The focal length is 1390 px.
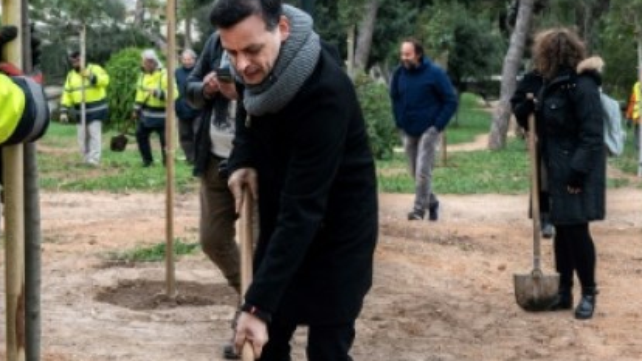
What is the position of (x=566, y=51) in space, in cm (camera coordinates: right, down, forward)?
(157, -82, 903)

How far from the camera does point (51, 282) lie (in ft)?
33.0

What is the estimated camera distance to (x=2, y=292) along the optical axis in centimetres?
956

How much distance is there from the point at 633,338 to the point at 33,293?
21.1ft

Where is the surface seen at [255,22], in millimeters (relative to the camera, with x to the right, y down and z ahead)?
(-214, -511, 4505)

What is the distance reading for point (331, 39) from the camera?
3771cm

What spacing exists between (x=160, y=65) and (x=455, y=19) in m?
17.2

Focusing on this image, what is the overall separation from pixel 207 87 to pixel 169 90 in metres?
1.61

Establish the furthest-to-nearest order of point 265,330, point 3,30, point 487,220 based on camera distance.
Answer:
point 487,220, point 265,330, point 3,30

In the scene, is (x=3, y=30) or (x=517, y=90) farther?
(x=517, y=90)

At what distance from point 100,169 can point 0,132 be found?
1818 cm

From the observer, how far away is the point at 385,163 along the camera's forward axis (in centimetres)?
2288

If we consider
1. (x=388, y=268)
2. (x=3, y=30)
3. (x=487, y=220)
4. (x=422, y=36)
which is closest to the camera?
(x=3, y=30)

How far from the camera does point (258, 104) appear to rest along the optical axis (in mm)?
4668

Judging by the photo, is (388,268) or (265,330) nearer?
(265,330)

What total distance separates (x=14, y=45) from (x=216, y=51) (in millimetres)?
4346

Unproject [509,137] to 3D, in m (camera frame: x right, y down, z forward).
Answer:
(4.65, -1.07, 34.71)

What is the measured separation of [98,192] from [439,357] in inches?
385

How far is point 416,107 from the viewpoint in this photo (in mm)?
14276

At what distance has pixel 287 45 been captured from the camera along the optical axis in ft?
15.1

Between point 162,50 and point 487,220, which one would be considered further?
point 162,50

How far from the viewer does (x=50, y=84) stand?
111 ft

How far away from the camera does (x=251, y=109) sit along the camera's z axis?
15.4 ft
